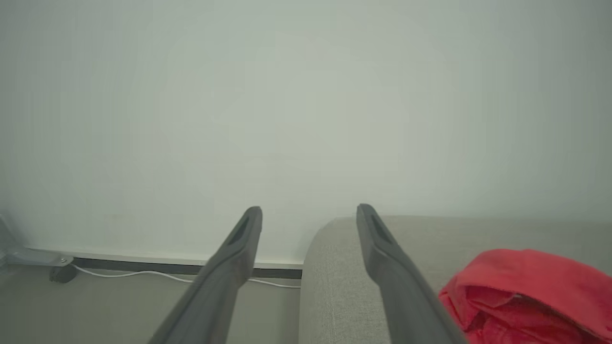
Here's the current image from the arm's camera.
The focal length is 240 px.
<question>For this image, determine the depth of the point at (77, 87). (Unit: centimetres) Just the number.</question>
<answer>53.8</answer>
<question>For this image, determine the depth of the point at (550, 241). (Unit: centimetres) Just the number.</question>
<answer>41.1</answer>
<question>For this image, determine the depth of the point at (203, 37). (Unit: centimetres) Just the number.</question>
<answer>49.1</answer>
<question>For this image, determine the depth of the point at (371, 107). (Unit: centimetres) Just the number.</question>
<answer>54.6</answer>
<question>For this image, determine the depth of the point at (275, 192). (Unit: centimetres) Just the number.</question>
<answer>66.2</answer>
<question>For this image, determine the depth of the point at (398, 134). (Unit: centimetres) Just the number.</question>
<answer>57.2</answer>
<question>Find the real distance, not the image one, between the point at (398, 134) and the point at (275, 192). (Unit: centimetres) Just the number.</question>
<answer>35.9</answer>
